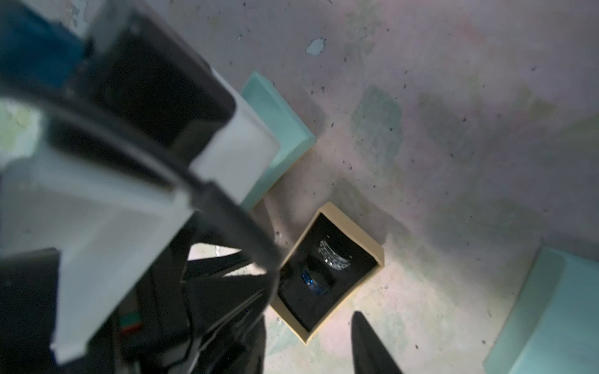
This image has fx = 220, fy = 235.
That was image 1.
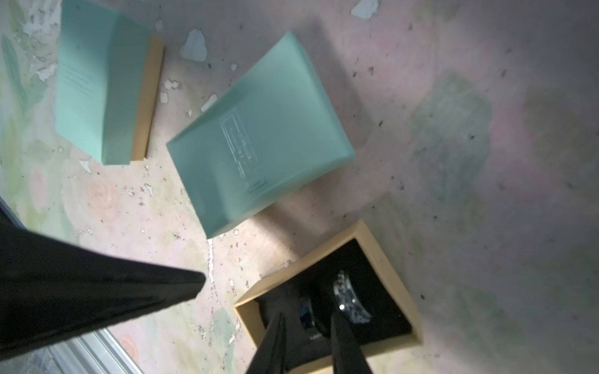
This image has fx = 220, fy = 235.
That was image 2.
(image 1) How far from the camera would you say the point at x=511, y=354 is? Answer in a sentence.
The z-distance from the camera to the point at x=511, y=354 is 127 millimetres.

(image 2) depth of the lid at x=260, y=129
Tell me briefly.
The scene depth at the lid at x=260, y=129 is 94 millimetres.

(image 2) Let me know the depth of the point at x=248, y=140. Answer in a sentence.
Measured from the camera, the point at x=248, y=140 is 97 millimetres away.

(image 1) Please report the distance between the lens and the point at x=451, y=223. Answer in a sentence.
The point at x=451, y=223 has a depth from the camera of 132 millimetres.

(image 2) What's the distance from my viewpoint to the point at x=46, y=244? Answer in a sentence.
The point at x=46, y=244 lies at roughly 53 millimetres from the camera.

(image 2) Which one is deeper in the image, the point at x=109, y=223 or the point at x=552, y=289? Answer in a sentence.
Of the pair the point at x=552, y=289 and the point at x=109, y=223, the one farther out is the point at x=109, y=223.

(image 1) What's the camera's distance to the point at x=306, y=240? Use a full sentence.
The distance from the camera to the point at x=306, y=240 comes out to 159 millimetres.

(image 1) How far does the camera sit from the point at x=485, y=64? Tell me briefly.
The point at x=485, y=64 sits 121 millimetres from the camera.

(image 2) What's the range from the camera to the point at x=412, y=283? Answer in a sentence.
The point at x=412, y=283 has a depth from the camera of 106 millimetres.

